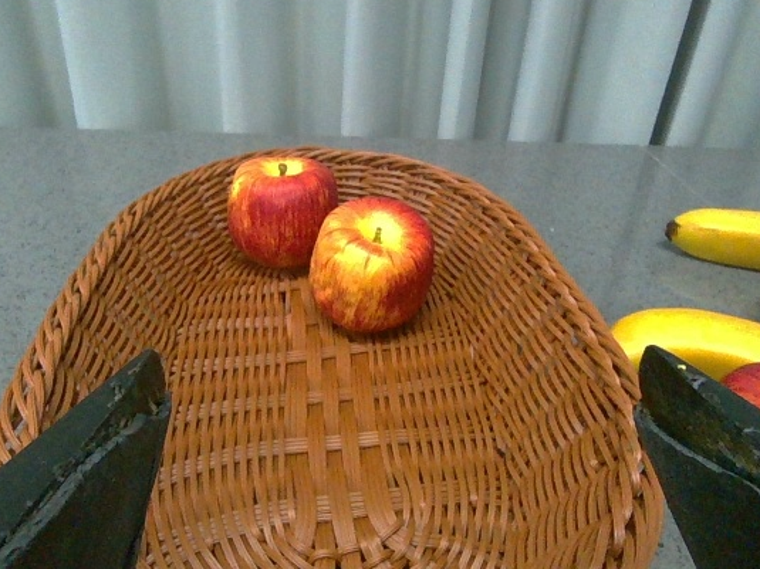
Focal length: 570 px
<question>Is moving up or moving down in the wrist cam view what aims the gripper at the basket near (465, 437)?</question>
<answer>down</answer>
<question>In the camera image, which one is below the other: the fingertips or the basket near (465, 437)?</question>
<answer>the basket near (465, 437)</answer>
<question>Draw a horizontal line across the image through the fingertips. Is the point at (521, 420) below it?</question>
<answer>yep</answer>
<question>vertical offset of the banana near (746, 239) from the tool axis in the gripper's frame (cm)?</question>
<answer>13.3 centimeters down</answer>
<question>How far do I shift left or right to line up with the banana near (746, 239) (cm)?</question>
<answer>27.8 centimeters to the right</answer>
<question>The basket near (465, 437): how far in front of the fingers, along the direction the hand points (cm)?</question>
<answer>9.8 centimeters</answer>
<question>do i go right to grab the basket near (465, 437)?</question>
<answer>yep</answer>
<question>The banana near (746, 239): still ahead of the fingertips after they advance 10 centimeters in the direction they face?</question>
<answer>yep</answer>
